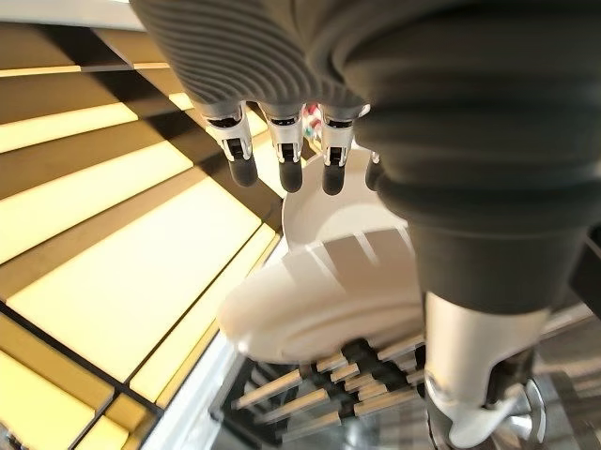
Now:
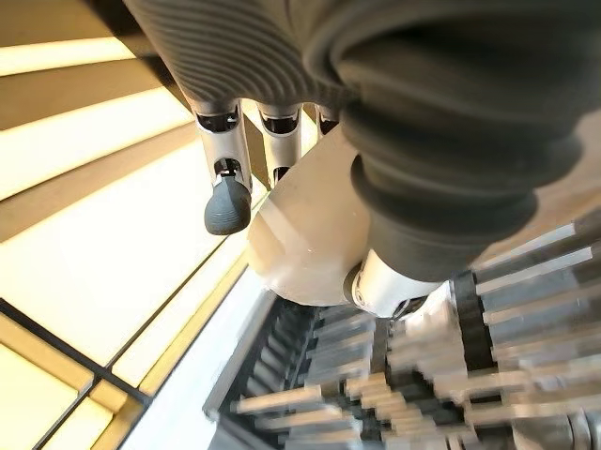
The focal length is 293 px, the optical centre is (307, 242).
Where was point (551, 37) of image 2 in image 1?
on the gripper
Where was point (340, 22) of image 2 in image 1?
on the gripper
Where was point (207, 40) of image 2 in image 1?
on the gripper
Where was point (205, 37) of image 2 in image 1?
on the gripper
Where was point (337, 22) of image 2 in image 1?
on the gripper
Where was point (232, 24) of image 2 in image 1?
on the gripper
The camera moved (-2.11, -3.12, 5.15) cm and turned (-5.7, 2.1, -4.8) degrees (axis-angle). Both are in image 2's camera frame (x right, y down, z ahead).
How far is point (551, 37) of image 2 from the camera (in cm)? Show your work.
Match in image 1: it moves with the camera, so can't triangulate
Depth ≈ 3.9 cm
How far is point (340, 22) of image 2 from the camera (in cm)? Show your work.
Match in image 1: it moves with the camera, so can't triangulate
Depth ≈ 4.8 cm
